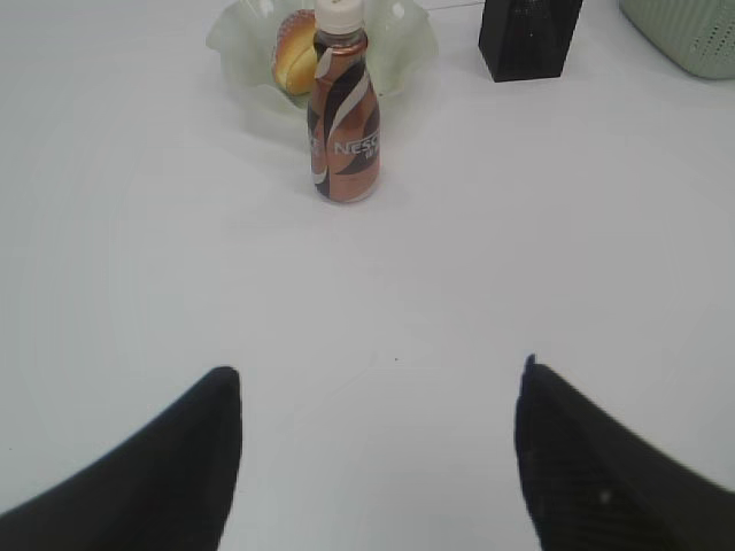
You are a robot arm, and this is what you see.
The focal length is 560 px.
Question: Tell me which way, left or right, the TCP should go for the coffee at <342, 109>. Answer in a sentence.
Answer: Pretty sure it's left.

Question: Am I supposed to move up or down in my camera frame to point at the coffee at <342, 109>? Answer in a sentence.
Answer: Shift up.

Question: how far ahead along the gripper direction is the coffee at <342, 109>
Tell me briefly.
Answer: About 31.9 cm.

